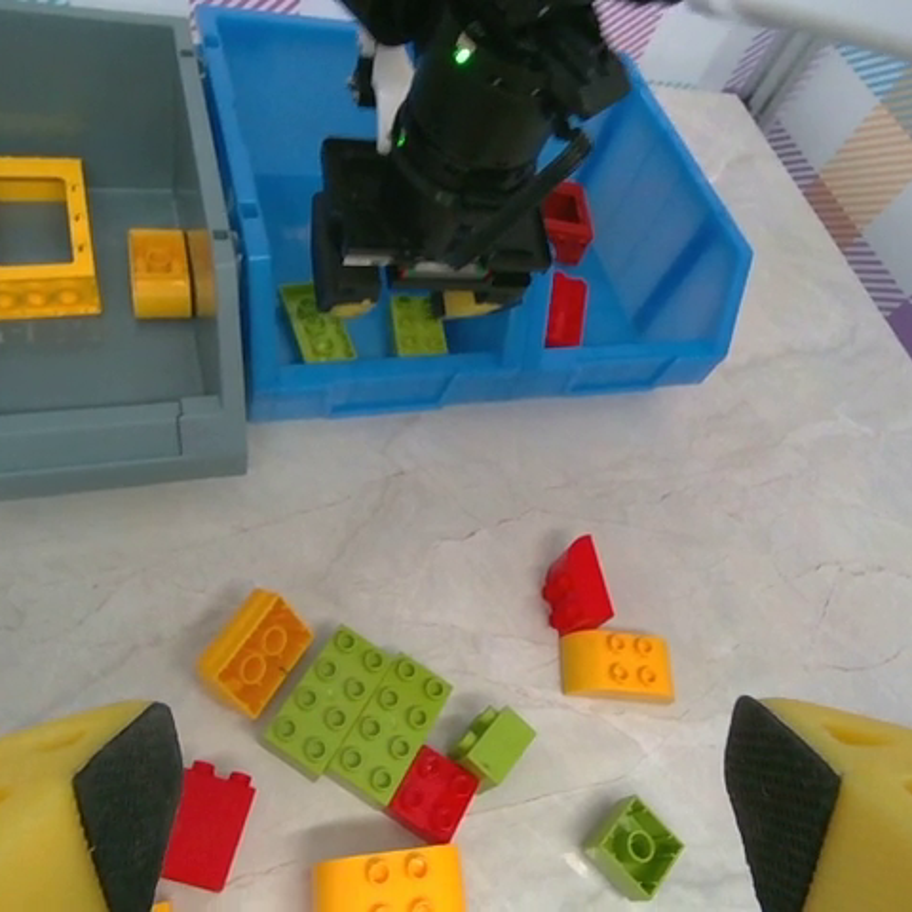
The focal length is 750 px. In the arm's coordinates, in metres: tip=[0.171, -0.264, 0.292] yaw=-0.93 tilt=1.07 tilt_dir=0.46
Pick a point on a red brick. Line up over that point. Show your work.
Red brick: pixel (432, 795)
Going straight down, the gripper lands at: (248, 892)
Gap right in the picture ≈ 0.074 m
Gap up in the picture ≈ 0.039 m
Picture right, in the arm's axes = (cos(yaw), sin(yaw)) = (cos(-0.93), sin(-0.93)) = (0.598, -0.802)
Picture up, in the arm's axes = (-sin(yaw), cos(yaw)) = (0.802, 0.598)
Move = gap right × picture right + gap up × picture up = 0.074 × (0.598, -0.802) + 0.039 × (0.802, 0.598) = (0.076, -0.036) m
Target = tip + move = (0.171, -0.264) + (0.076, -0.036) = (0.247, -0.300) m
Distance to move = √(0.076² + (-0.036)²) = 0.084 m
Lined up already (within 0.02 m)? 0.084 ≥ 0.02, so no
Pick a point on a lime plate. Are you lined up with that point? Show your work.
Lime plate: pixel (360, 703)
Going straight down, the gripper lands at: (248, 892)
Gap right in the picture ≈ 0.039 m
Gap up in the picture ≈ 0.076 m
Picture right, in the arm's axes = (cos(yaw), sin(yaw)) = (cos(-0.93), sin(-0.93)) = (0.598, -0.802)
Picture up, in the arm's axes = (-sin(yaw), cos(yaw)) = (0.802, 0.598)
Move = gap right × picture right + gap up × picture up = 0.039 × (0.598, -0.802) + 0.076 × (0.802, 0.598) = (0.084, 0.014) m
Target = tip + move = (0.171, -0.264) + (0.084, 0.014) = (0.255, -0.250) m
Distance to move = √(0.084² + 0.014²) = 0.085 m
Lined up (within 0.02 m)? 0.085 ≥ 0.02, so no
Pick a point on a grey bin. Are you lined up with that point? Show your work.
Grey bin: pixel (59, 447)
Going straight down, the gripper lands at: (248, 892)
Gap right in the picture ≈ -0.112 m
Gap up in the picture ≈ 0.169 m
Picture right, in the arm's axes = (cos(yaw), sin(yaw)) = (cos(-0.93), sin(-0.93)) = (0.598, -0.802)
Picture up, in the arm's axes = (-sin(yaw), cos(yaw)) = (0.802, 0.598)
Move = gap right × picture right + gap up × picture up = -0.112 × (0.598, -0.802) + 0.169 × (0.802, 0.598) = (0.069, 0.191) m
Target = tip + move = (0.171, -0.264) + (0.069, 0.191) = (0.240, -0.073) m
Distance to move = √(0.069² + 0.191²) = 0.203 m
Lined up (within 0.02 m)? 0.203 ≥ 0.02, so no
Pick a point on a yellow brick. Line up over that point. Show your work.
Yellow brick: pixel (164, 272)
Going straight down, the gripper lands at: (248, 892)
Gap right in the picture ≈ -0.094 m
Gap up in the picture ≈ 0.310 m
Picture right, in the arm's axes = (cos(yaw), sin(yaw)) = (cos(-0.93), sin(-0.93)) = (0.598, -0.802)
Picture up, in the arm's axes = (-sin(yaw), cos(yaw)) = (0.802, 0.598)
Move = gap right × picture right + gap up × picture up = -0.094 × (0.598, -0.802) + 0.310 × (0.802, 0.598) = (0.192, 0.261) m
Target = tip + move = (0.171, -0.264) + (0.192, 0.261) = (0.363, -0.003) m
Distance to move = √(0.192² + 0.261²) = 0.324 m
Lined up already (within 0.02 m)? 0.324 ≥ 0.02, so no
